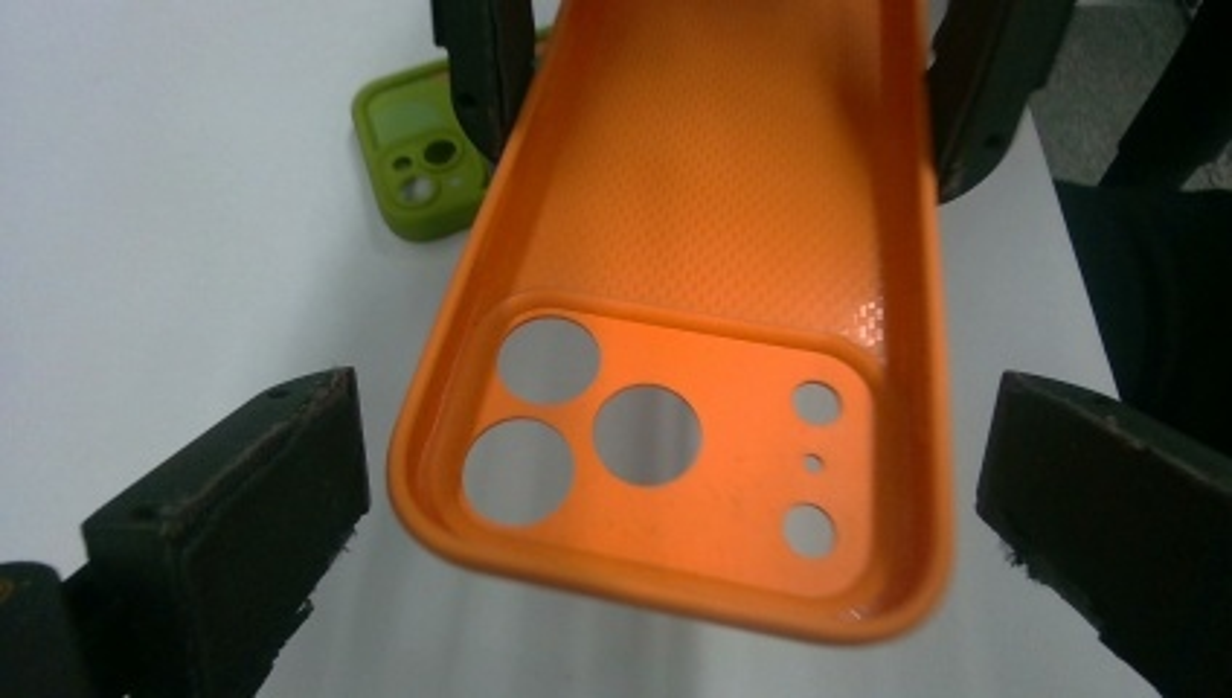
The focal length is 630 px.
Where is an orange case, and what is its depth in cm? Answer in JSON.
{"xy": [713, 213], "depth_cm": 11.5}
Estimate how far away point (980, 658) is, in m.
0.17
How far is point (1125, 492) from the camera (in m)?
0.07
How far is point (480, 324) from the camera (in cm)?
10.4
